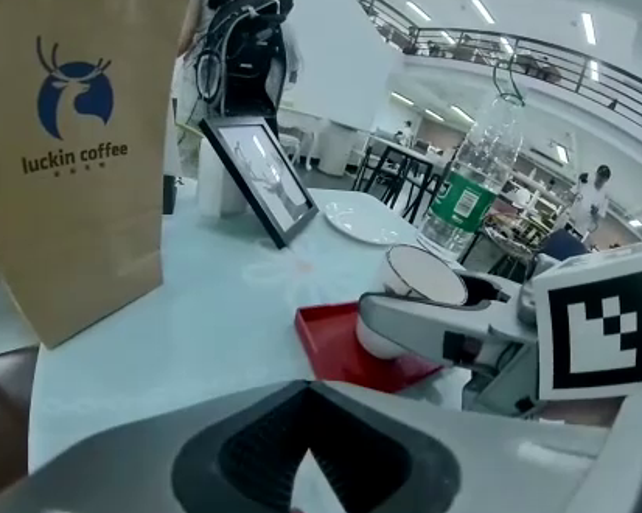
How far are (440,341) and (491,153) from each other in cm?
29.8

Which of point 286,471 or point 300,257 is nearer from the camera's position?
point 286,471

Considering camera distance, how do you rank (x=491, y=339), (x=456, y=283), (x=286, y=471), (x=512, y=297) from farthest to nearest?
1. (x=456, y=283)
2. (x=512, y=297)
3. (x=491, y=339)
4. (x=286, y=471)

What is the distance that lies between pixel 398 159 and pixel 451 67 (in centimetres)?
299.1

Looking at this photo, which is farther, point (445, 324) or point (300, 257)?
point (300, 257)

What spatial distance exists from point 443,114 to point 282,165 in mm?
4971

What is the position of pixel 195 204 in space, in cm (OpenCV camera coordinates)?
(-20.4, -8.7, 34.9)

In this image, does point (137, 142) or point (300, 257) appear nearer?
point (137, 142)

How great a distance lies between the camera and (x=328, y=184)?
9.131 ft

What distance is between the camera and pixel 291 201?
36.9 cm

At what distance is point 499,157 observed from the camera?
28.0 cm

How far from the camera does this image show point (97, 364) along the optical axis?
0.411 ft

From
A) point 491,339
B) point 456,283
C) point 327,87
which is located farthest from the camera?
point 327,87

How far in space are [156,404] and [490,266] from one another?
3132 mm

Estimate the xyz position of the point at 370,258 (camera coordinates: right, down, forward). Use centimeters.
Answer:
(7.8, 0.4, 36.7)

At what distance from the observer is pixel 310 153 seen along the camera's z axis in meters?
2.932

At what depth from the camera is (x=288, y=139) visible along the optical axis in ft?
8.585

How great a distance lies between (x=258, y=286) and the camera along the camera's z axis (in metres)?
0.251

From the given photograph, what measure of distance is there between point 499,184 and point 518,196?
410.3 cm

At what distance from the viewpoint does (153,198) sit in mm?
153

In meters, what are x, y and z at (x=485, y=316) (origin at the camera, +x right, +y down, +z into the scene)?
(0.102, 0.036, 0.127)

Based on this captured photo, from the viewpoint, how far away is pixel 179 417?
6.2 centimetres

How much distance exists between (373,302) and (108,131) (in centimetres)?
20.1
